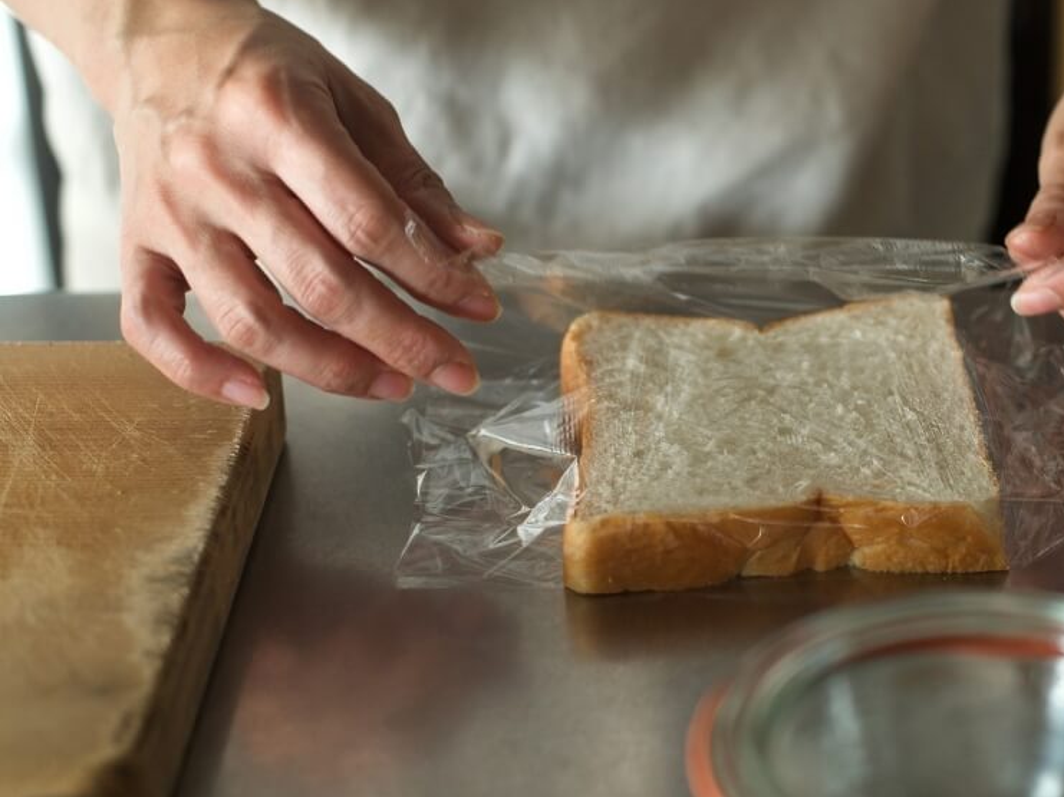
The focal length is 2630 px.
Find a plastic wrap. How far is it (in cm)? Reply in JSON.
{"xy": [766, 418], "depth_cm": 75.9}
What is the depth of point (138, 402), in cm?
75.2
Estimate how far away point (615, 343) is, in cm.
79.3
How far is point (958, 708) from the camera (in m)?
0.544
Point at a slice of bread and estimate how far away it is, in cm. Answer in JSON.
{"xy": [776, 448], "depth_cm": 74.4}
